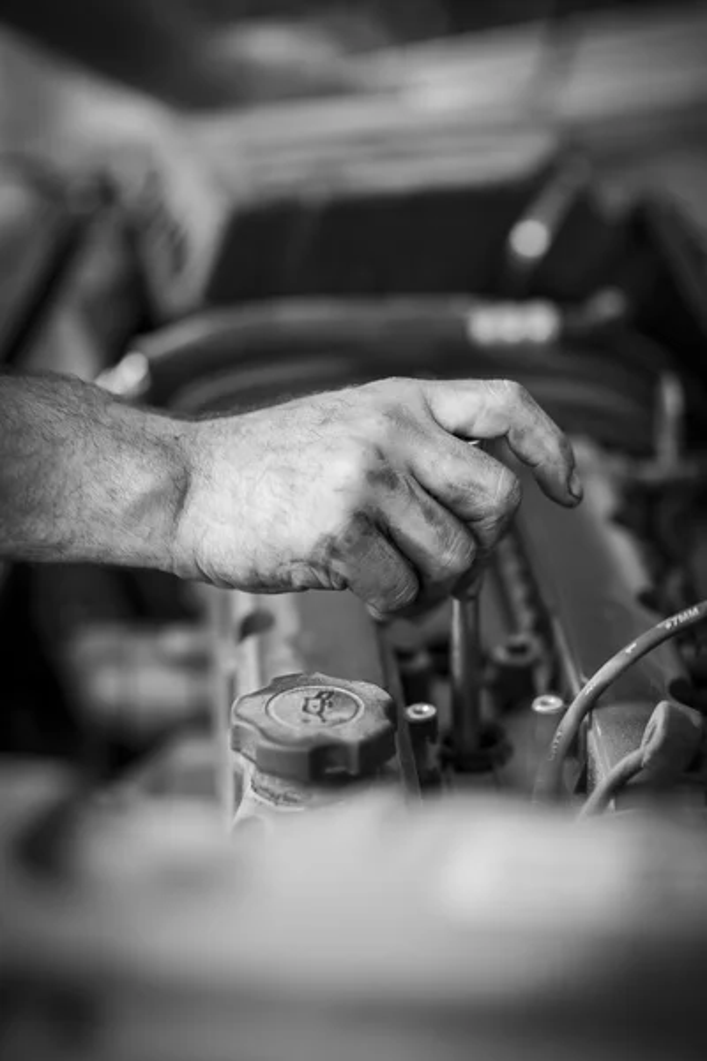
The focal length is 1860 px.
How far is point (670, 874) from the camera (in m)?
0.489
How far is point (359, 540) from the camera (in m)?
0.668
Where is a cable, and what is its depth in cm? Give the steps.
Pixel: (614, 782)
Edges: (580, 817), (642, 748)
Size in pixels = √((642 - 580)² + (817 - 748)²) = 93 px
Physical size ≈ 3.2 cm
Distance = focal length × physical size / size in pixels = 1860 × 3.2 / 93 = 64.0 cm
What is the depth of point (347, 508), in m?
0.665
